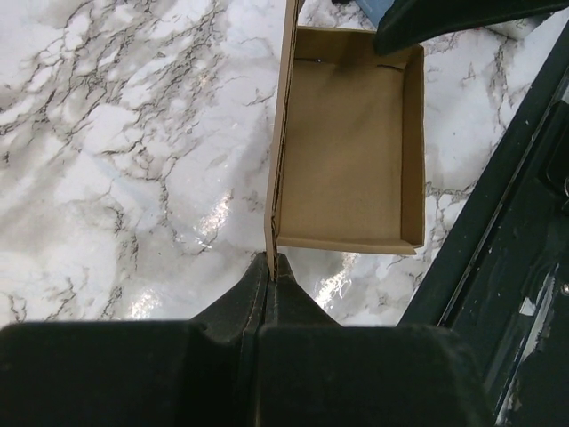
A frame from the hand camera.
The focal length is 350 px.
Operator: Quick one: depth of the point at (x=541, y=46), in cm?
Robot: 38.2 centimetres
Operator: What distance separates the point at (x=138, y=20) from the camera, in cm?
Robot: 27.8 centimetres
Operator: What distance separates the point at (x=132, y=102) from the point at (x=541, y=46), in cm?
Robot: 43.0 centimetres
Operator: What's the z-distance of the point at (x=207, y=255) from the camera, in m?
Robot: 0.243 metres
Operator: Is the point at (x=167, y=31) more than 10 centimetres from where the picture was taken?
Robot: yes
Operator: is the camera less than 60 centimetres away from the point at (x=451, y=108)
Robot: yes
